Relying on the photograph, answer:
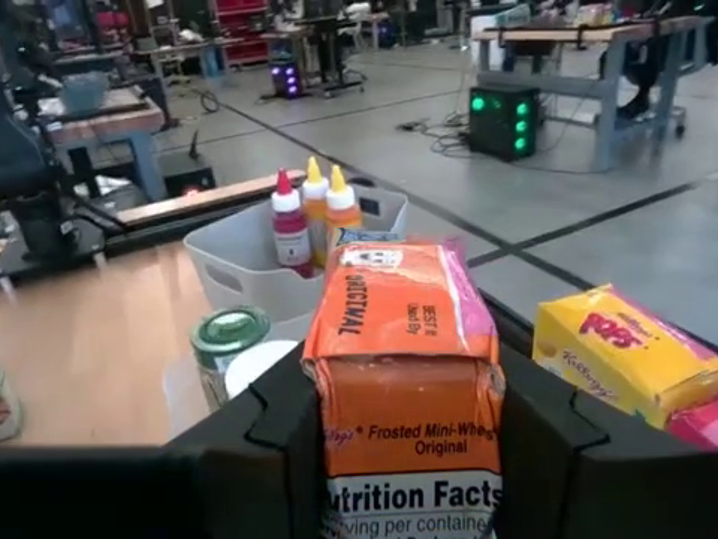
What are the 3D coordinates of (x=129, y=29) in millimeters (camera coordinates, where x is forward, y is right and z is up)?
(5342, -2566, 2683)

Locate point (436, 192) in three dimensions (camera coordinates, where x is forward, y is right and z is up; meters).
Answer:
(3.117, 0.494, 0.495)

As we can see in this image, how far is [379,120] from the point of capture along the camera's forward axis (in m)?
5.025

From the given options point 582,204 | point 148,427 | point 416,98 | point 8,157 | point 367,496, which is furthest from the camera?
point 416,98

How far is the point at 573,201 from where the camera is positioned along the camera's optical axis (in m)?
2.796

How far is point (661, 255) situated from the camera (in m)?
2.176

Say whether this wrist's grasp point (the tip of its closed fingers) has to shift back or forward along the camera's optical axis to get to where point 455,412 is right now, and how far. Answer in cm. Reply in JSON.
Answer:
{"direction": "back", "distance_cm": 3.2}

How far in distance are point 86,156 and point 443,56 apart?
16.891ft

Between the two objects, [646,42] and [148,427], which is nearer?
[148,427]

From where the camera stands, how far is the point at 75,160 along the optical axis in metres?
2.755

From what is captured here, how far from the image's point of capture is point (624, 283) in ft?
6.548

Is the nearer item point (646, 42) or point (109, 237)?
point (109, 237)

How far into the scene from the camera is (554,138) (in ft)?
12.493

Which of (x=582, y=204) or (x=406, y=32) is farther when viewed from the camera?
(x=406, y=32)

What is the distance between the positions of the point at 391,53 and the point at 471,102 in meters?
3.633

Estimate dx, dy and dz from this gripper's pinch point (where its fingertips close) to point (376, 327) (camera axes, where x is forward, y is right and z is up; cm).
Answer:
(-2.6, -0.7, 0.8)

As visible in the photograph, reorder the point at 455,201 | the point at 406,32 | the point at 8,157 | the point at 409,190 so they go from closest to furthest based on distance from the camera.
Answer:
1. the point at 8,157
2. the point at 455,201
3. the point at 409,190
4. the point at 406,32

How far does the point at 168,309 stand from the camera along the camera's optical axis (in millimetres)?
504

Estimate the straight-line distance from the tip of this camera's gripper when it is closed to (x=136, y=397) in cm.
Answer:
34.7

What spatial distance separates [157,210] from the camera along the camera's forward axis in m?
0.782

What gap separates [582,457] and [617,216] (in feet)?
9.375

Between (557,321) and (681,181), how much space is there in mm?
3281

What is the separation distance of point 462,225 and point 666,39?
197.4 cm

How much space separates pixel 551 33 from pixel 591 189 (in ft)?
3.313

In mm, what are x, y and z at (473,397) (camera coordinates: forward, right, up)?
(78, 18, -20)

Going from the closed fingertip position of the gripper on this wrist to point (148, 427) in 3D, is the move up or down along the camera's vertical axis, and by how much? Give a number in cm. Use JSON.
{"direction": "down", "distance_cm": 9.9}

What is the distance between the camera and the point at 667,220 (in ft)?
8.109
